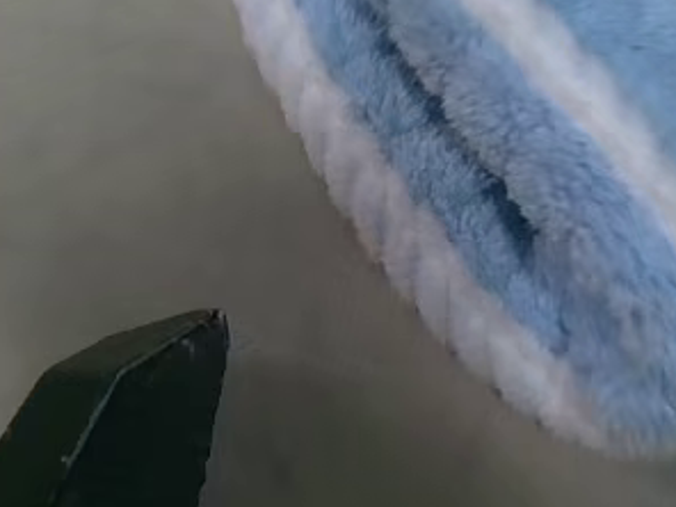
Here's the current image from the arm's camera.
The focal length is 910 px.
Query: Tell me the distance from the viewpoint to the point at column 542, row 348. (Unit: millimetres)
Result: 110 millimetres.
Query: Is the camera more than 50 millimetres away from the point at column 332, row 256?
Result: Yes.
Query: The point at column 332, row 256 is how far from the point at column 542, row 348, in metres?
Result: 0.030 metres.
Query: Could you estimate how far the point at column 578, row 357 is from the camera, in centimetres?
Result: 10.6 centimetres.
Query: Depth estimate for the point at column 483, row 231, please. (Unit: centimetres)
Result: 11.2 centimetres.
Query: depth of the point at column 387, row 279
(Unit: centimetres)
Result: 11.9 centimetres.
